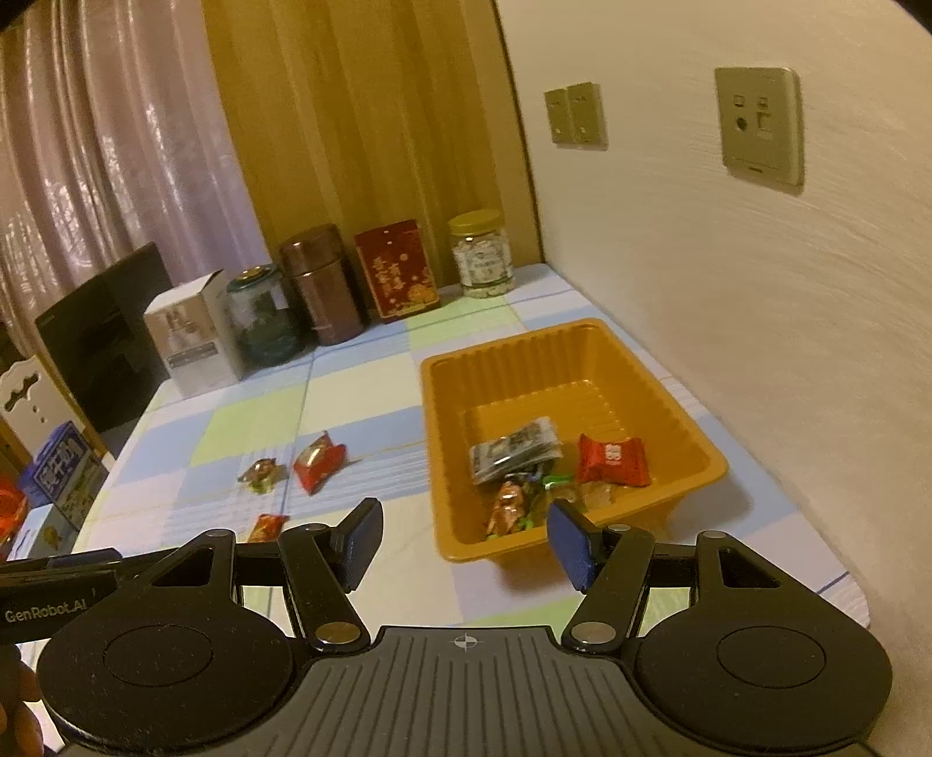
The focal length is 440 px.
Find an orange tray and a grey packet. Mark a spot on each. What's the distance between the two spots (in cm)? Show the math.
Orange tray: pixel (708, 449), depth ≈ 28.8 cm
Grey packet: pixel (516, 449), depth ≈ 37.6 cm
Difference in the image plane ≈ 13.7 cm
Depth difference = 37.6 - 28.8 = 8.8 cm
Distance = sqrt(difference in the image plane^2 + depth difference^2) = sqrt(13.7^2 + 8.8^2) = 16.3 cm
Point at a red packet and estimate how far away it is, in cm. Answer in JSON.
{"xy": [612, 460], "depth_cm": 36.0}
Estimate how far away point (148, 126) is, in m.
1.068
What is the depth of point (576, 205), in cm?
59.9
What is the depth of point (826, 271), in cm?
20.9
